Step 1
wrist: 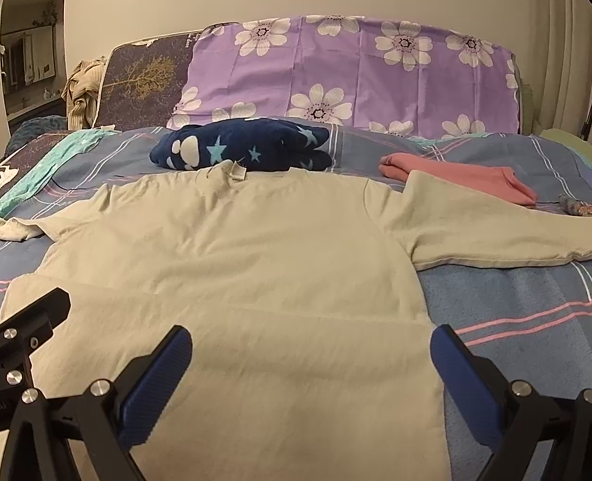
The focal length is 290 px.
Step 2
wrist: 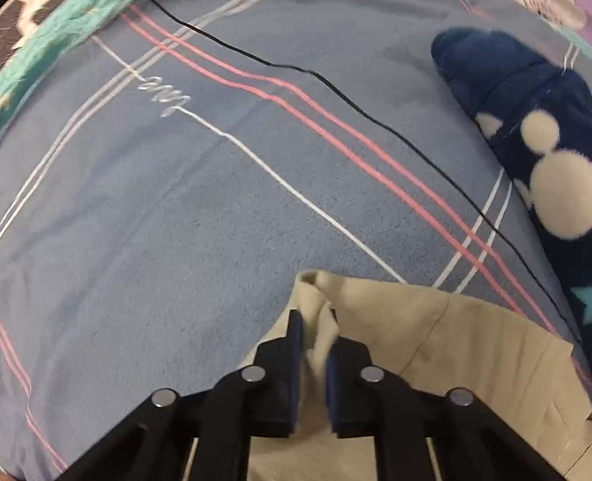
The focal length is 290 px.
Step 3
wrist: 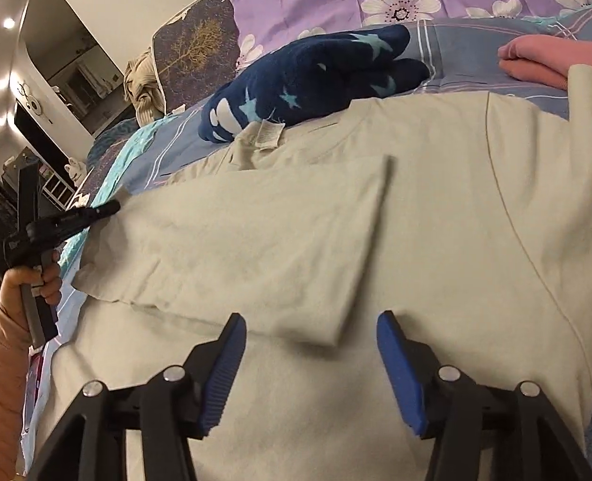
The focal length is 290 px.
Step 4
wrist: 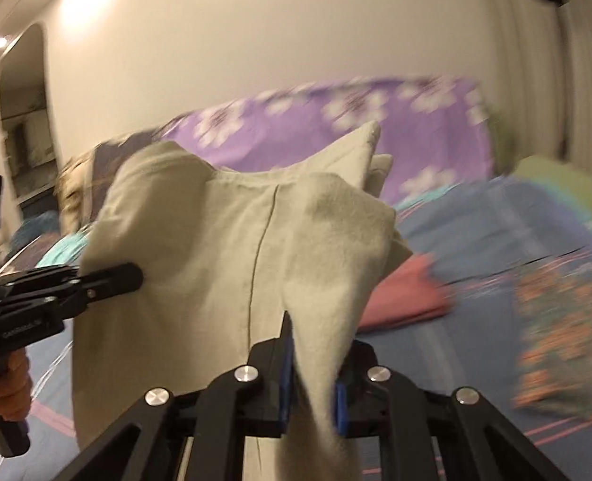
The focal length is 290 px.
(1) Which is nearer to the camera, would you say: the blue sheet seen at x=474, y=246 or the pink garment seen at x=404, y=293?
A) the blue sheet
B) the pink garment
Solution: B)
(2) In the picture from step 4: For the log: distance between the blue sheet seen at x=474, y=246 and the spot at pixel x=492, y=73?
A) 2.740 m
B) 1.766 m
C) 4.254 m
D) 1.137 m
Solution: D)
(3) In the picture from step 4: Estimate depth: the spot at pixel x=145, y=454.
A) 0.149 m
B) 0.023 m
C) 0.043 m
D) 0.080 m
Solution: C)
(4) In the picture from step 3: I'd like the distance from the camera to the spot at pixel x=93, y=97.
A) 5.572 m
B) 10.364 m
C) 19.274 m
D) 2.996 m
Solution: D)
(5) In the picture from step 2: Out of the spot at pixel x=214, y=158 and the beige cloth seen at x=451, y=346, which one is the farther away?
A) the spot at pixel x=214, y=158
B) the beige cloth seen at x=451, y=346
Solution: A)
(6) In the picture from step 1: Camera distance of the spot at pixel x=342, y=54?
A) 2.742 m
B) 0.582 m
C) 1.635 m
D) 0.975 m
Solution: D)
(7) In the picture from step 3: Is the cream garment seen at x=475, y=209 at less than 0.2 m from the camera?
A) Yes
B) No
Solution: A)
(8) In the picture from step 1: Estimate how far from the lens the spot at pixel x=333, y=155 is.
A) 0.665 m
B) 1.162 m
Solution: A)
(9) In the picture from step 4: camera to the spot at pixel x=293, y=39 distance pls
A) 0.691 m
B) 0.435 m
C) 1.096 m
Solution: C)
